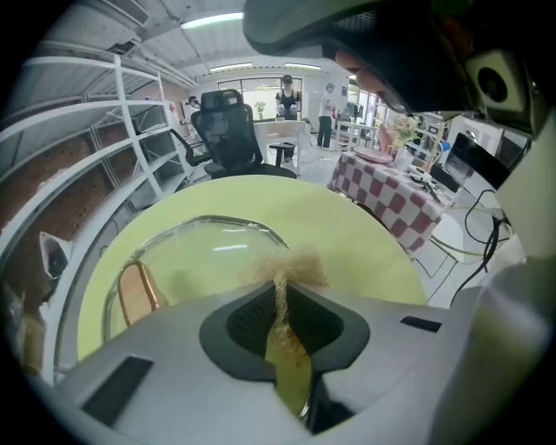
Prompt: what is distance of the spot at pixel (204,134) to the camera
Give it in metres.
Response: Roughly 0.82 metres

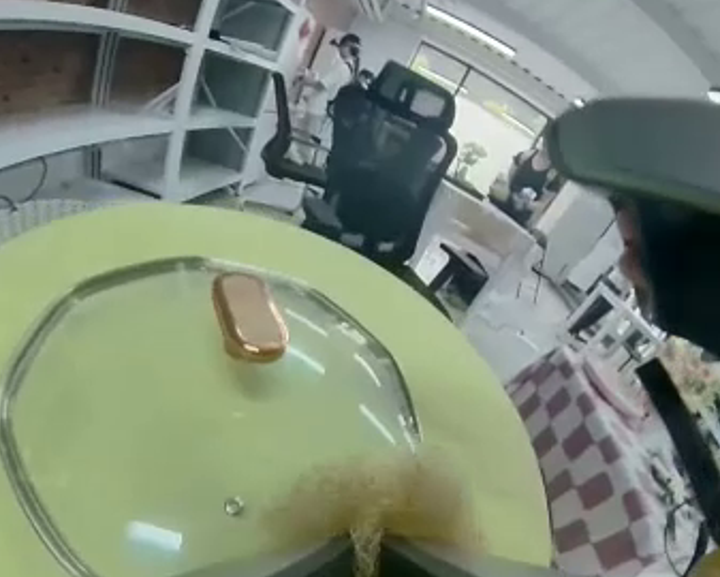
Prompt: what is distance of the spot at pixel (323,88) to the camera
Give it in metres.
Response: Roughly 3.10 metres

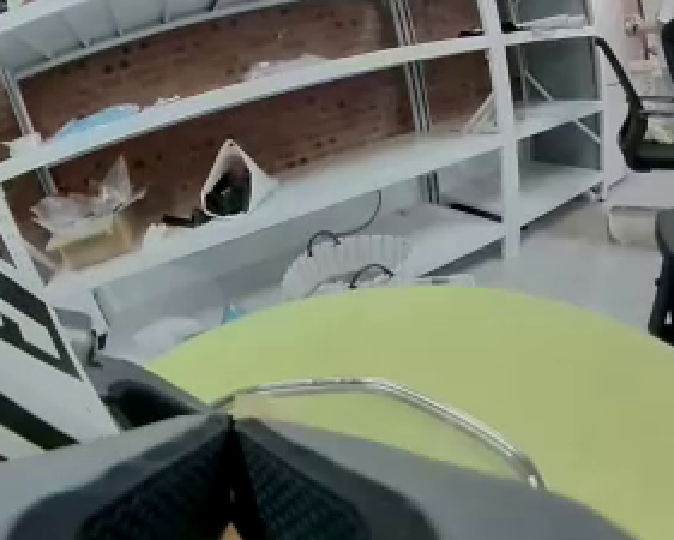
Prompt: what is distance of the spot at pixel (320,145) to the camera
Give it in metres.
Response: Roughly 1.89 metres

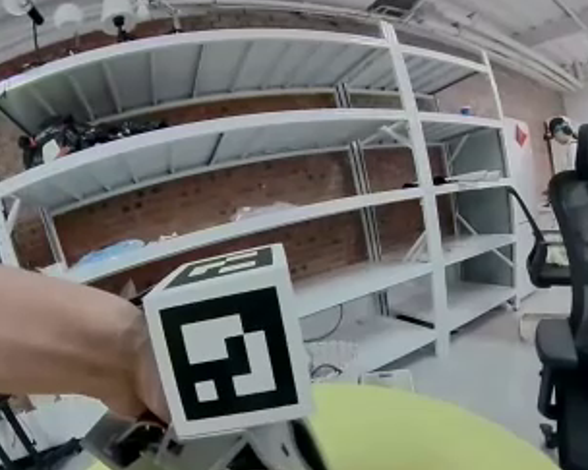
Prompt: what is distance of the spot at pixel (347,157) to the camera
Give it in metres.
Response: Roughly 2.24 metres

